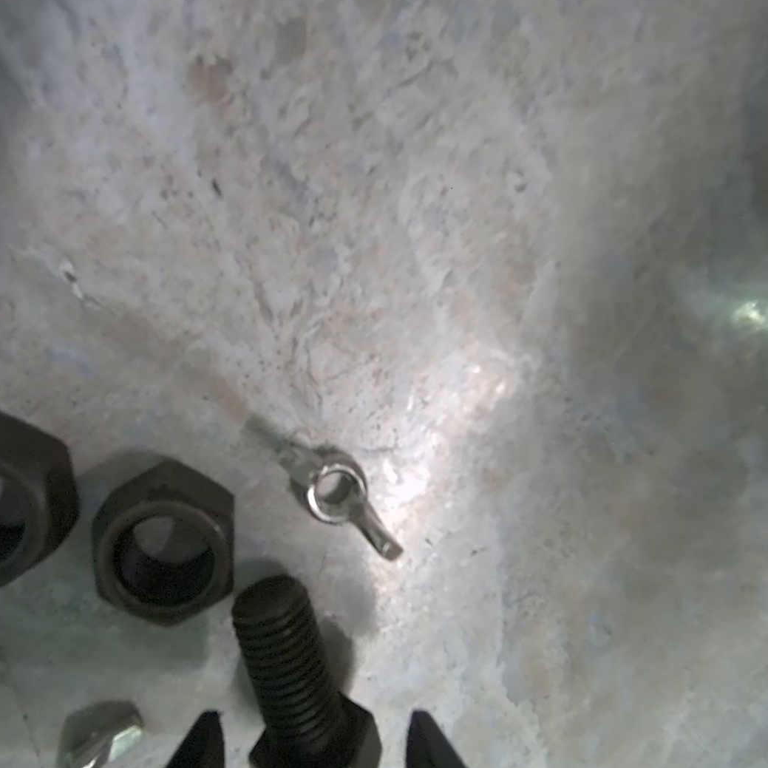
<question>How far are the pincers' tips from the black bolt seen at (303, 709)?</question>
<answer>0.4cm.</answer>
